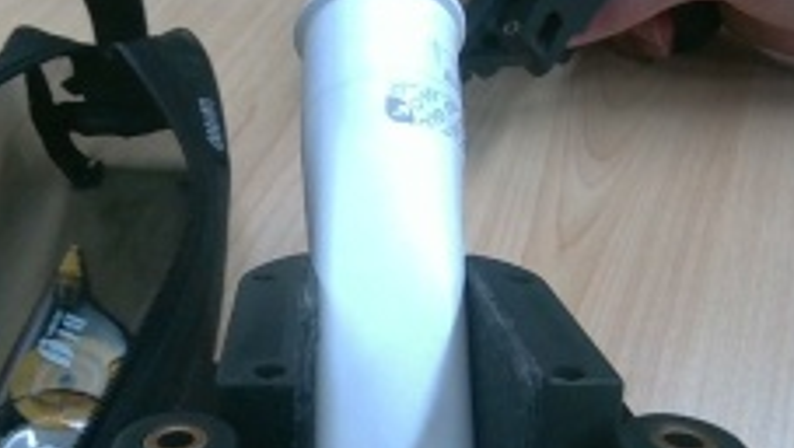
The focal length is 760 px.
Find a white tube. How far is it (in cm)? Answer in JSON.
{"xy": [386, 229], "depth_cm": 10.0}
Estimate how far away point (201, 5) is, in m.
0.334
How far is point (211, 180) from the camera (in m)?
0.181
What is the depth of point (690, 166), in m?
0.276
